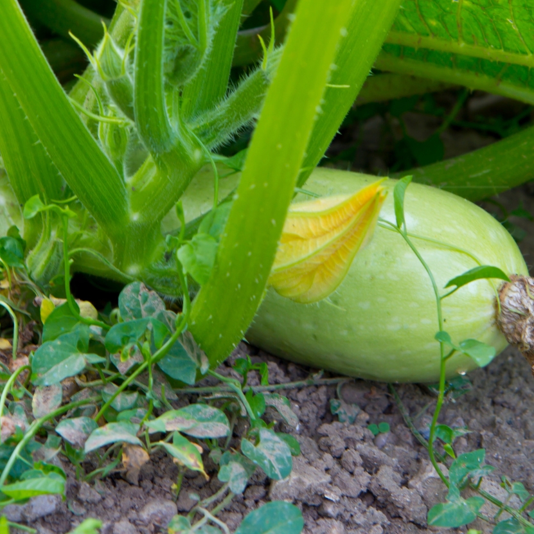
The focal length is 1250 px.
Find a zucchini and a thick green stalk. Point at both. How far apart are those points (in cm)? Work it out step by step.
Zucchini: pixel (391, 286), depth: about 55.0 cm
Thick green stalk: pixel (275, 164), depth: about 40.2 cm
Offset in the image plane: about 7.1 cm
Depth offset = 55.0 - 40.2 = 14.8 cm
Total distance = sqrt(offset in the image plane^2 + depth offset^2) = sqrt(7.1^2 + 14.8^2) = 16.4 cm
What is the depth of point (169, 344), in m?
0.477
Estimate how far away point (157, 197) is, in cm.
50.6
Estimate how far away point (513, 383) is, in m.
0.606
